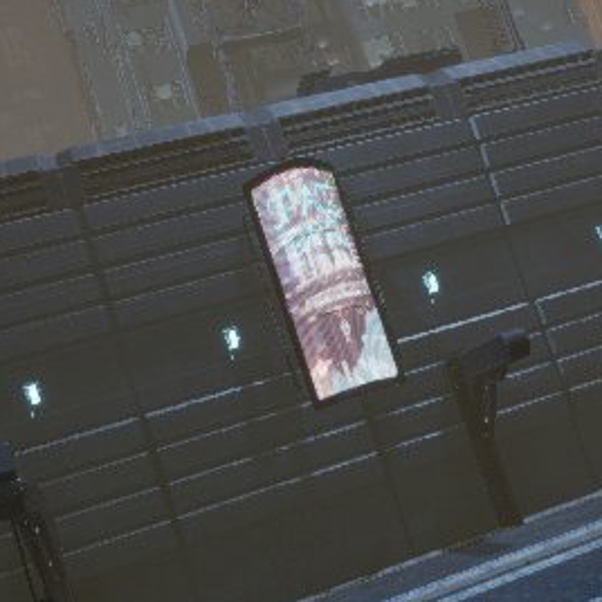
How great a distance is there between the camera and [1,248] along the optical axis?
19.2 meters

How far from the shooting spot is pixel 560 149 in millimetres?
23565

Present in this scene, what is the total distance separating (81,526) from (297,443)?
605 centimetres

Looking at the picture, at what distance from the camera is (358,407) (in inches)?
783

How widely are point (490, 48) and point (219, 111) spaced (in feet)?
55.5

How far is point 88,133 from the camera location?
66961 millimetres

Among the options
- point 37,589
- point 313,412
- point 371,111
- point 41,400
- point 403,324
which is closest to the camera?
point 37,589

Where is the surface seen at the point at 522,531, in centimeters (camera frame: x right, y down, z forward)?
(576, 609, 1822)

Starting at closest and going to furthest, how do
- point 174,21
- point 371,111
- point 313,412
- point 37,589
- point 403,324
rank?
1. point 37,589
2. point 313,412
3. point 403,324
4. point 371,111
5. point 174,21

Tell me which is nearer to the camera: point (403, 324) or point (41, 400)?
point (41, 400)

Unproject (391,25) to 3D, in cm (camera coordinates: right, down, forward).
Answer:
(476, -1418, 4104)

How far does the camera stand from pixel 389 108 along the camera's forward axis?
76.3 ft

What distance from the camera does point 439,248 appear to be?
2200cm

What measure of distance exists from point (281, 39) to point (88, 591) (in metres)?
28.0

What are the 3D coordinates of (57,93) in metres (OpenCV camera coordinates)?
(-22.36, -18.30, 68.46)

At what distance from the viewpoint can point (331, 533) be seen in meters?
18.9

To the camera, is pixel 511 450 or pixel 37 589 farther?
pixel 511 450

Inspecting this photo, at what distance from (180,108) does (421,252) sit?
1974cm

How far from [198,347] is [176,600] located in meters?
6.79

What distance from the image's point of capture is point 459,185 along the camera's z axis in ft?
73.8

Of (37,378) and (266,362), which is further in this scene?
(266,362)

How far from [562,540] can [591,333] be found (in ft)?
26.4

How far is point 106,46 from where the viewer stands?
4069 cm
